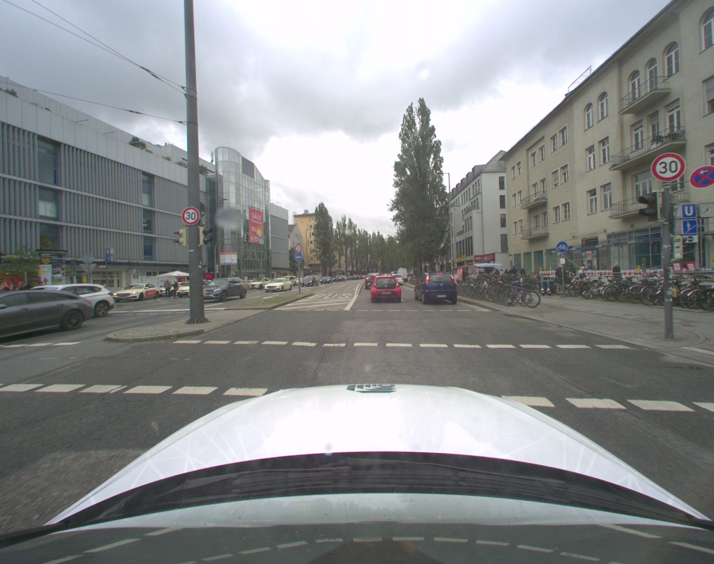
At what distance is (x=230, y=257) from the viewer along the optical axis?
5428 centimetres

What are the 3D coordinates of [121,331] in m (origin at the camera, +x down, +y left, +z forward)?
(1.52, 7.39, 9.65)

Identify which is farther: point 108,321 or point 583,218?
point 583,218

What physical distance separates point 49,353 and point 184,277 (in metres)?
42.4

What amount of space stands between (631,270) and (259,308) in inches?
1016

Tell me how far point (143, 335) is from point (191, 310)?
8889 mm

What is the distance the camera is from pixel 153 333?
26.9 ft

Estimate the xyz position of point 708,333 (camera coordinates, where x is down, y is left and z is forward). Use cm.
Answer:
(109, -764, 617)

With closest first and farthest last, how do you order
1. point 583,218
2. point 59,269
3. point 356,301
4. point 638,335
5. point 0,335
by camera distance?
point 638,335 < point 0,335 < point 356,301 < point 59,269 < point 583,218

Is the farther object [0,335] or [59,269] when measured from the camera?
[59,269]

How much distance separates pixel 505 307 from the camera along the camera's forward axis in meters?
11.9

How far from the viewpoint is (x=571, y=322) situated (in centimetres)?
816

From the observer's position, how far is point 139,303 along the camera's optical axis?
25.1 m

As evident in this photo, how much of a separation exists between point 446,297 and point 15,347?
1424cm

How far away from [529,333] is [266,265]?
61759mm

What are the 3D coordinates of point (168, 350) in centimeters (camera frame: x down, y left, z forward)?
(146, 408, 663)

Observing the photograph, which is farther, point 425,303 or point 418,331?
point 425,303

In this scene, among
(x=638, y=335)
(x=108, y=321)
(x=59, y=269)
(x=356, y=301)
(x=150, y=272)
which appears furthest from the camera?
(x=150, y=272)

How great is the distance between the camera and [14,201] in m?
31.4

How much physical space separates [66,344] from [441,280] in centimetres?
1320

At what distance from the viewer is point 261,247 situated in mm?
62267

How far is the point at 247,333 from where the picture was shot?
8.12 metres

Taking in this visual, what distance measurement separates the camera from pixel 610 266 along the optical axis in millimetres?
24307
